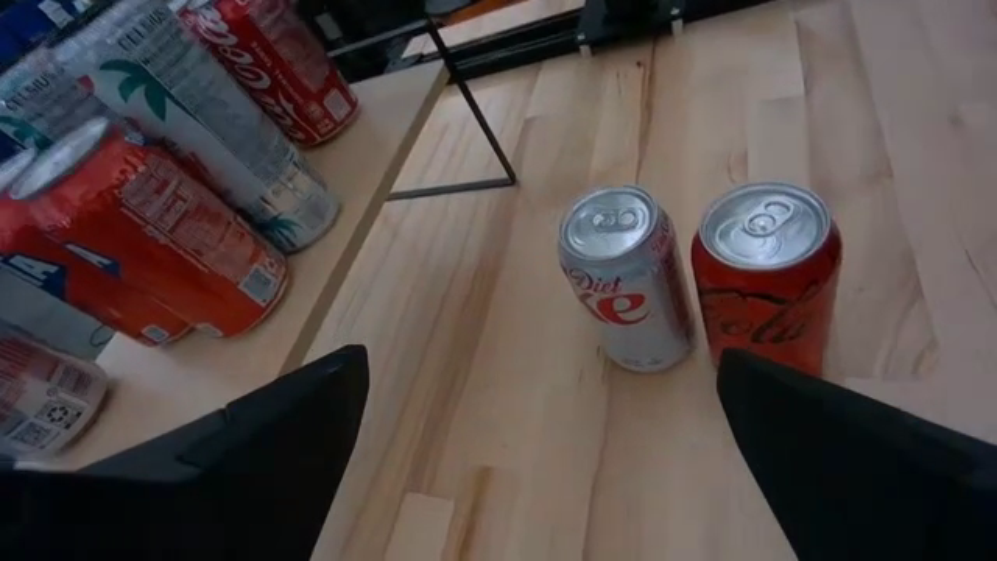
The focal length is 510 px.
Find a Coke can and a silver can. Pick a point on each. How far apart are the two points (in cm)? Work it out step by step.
Coke can: pixel (620, 257), depth ~ 26.0 cm
Silver can: pixel (161, 80), depth ~ 24.1 cm
Difference in the image plane ~ 24.2 cm
Depth difference = 26.0 - 24.1 = 1.9 cm
Distance = sqrt(difference in the image plane**2 + depth difference**2) = sqrt(24.2**2 + 1.9**2) = 24.3 cm
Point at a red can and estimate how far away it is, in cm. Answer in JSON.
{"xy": [119, 204], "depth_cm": 23.0}
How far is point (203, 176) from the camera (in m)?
0.28
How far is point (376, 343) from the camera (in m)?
0.47
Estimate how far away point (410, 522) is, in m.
0.35
